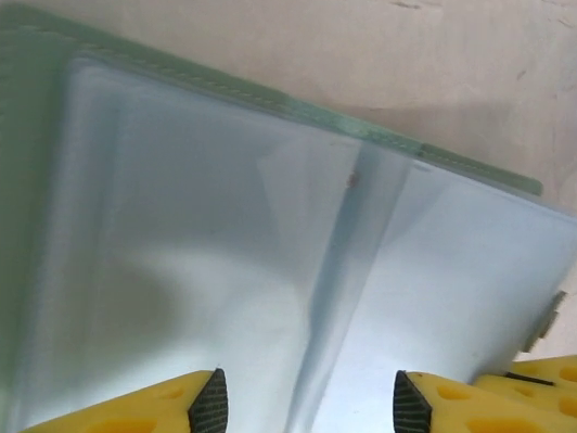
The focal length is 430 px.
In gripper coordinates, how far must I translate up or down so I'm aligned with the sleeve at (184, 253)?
up 2.4 cm
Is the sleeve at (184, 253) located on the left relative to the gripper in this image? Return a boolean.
true
